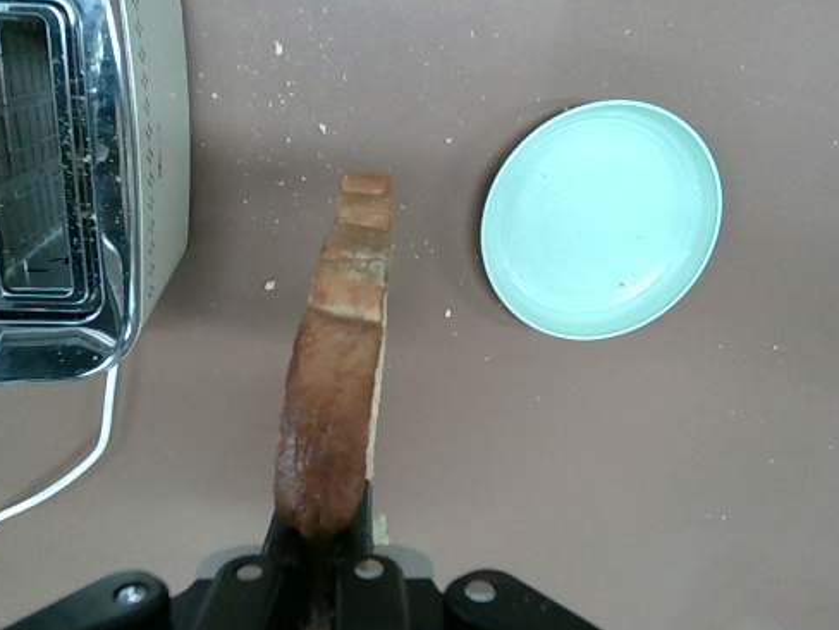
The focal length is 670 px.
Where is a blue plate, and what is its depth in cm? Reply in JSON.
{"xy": [604, 205], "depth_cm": 54.3}
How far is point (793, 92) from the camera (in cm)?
53.2
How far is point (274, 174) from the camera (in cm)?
51.7
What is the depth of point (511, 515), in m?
0.651
